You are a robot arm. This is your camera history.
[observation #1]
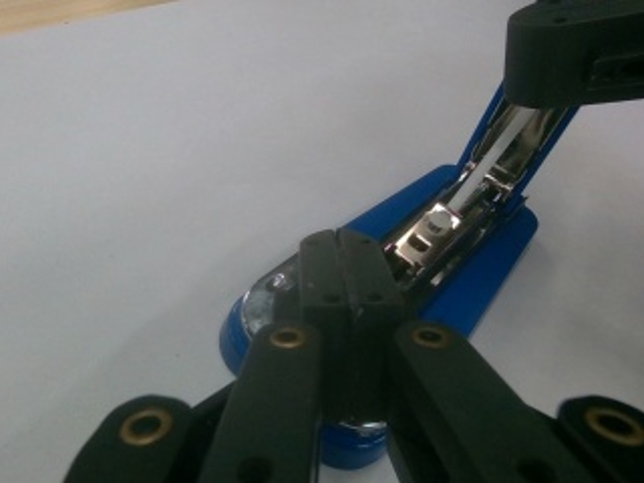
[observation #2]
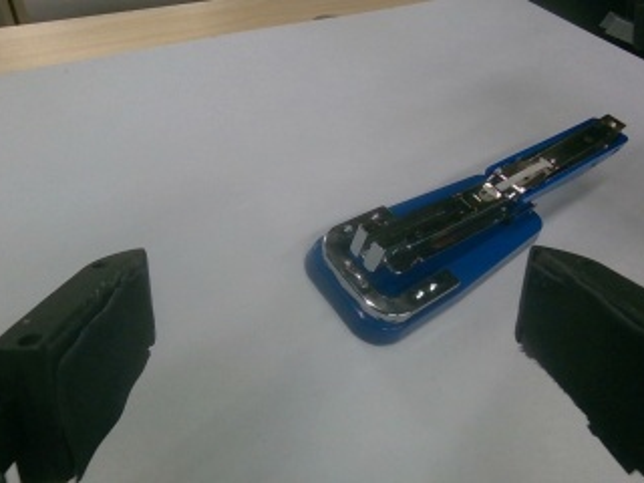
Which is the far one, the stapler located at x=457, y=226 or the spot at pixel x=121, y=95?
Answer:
spot at pixel x=121, y=95
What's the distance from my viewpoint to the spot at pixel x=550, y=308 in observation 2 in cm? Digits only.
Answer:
7.4
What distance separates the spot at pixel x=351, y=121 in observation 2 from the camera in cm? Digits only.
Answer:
29.2
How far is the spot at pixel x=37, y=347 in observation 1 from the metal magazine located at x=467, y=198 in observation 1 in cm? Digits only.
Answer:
14.3
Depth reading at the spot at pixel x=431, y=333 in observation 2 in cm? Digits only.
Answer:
19.8
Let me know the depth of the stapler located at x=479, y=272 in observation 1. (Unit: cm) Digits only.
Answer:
15.6
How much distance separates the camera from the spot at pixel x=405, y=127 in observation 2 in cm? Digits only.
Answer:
30.1
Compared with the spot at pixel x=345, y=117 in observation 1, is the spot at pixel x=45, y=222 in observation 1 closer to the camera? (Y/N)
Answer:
Y
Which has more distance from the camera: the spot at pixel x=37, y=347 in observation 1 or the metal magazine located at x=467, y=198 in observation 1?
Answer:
metal magazine located at x=467, y=198 in observation 1
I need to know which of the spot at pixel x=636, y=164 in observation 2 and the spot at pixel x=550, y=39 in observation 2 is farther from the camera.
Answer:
spot at pixel x=550, y=39 in observation 2
